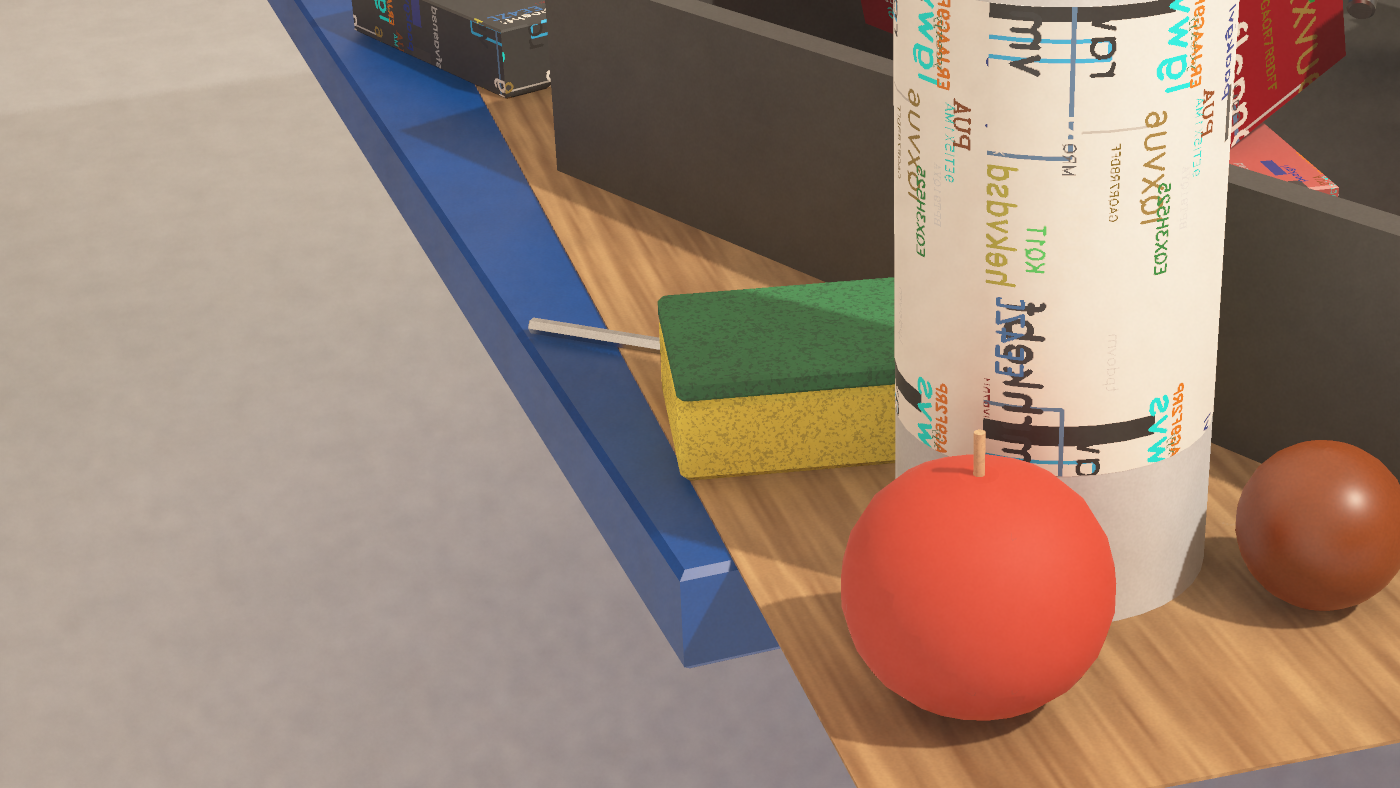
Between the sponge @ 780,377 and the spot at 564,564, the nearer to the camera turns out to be the sponge @ 780,377.
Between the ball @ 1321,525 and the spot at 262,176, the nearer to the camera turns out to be the ball @ 1321,525.
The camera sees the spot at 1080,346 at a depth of 51.5 cm.
